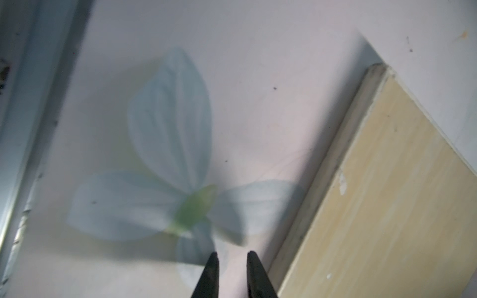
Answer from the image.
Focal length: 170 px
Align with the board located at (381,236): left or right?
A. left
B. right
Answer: B
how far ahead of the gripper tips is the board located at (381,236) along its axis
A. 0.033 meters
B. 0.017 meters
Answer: A
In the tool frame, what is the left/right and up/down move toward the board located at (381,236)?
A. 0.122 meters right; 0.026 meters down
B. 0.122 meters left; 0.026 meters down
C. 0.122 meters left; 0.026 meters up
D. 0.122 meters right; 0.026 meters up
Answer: A
